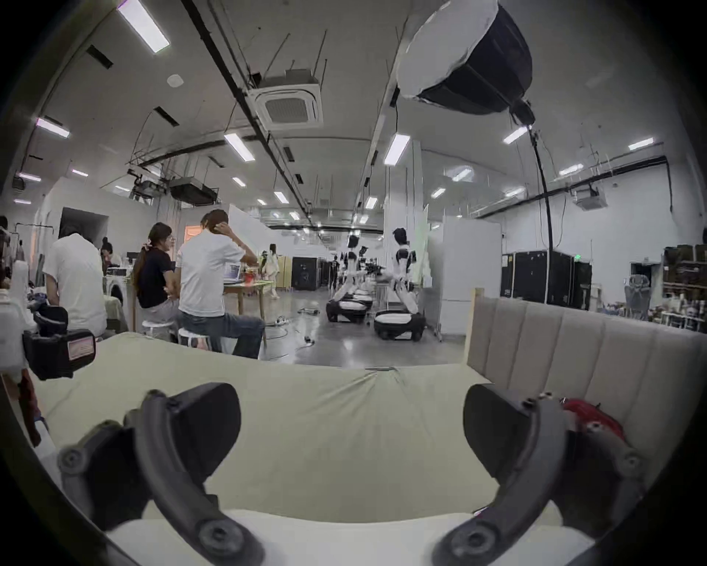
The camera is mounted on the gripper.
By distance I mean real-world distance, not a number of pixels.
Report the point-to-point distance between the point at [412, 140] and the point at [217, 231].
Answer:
About 6.20 m
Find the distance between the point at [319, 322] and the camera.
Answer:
About 3.51 m
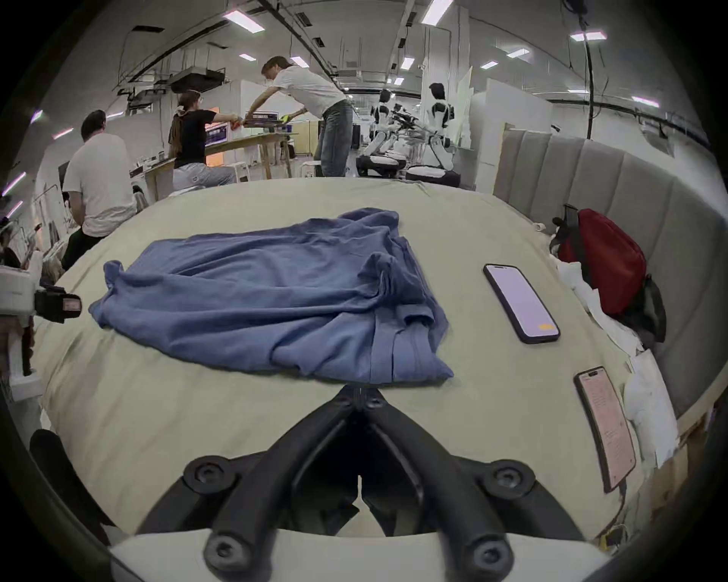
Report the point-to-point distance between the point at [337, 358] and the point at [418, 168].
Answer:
About 2.88 m
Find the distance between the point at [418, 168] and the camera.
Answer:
About 2.43 m
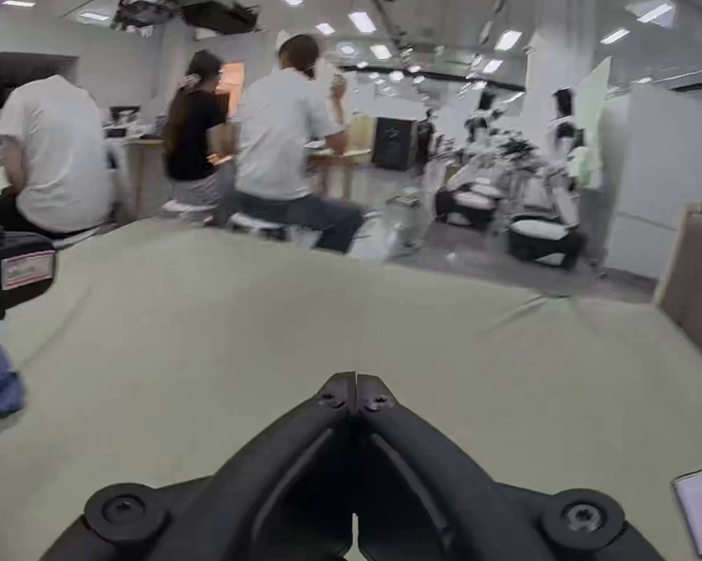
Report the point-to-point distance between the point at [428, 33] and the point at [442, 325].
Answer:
About 8.27 m
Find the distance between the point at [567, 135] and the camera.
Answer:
About 2.10 m
